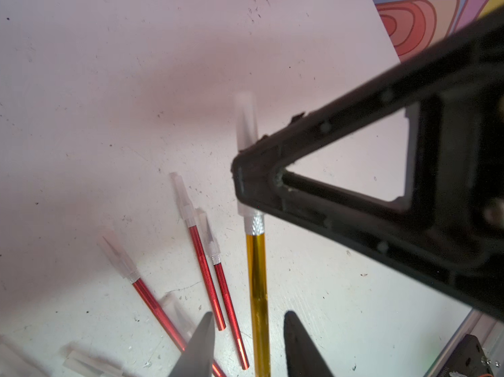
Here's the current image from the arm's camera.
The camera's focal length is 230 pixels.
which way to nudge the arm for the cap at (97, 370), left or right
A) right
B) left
B
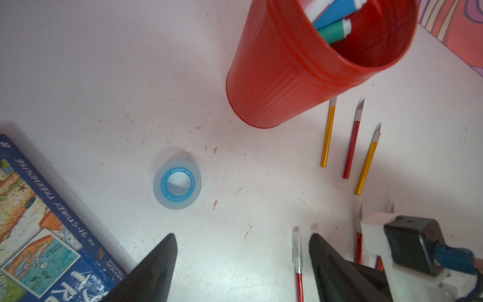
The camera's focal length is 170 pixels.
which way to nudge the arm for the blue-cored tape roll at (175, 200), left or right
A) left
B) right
A
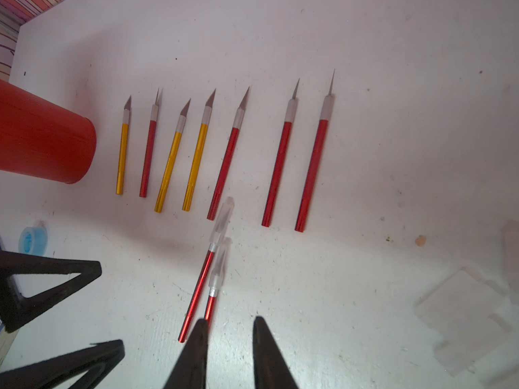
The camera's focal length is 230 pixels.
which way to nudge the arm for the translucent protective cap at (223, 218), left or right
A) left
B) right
A
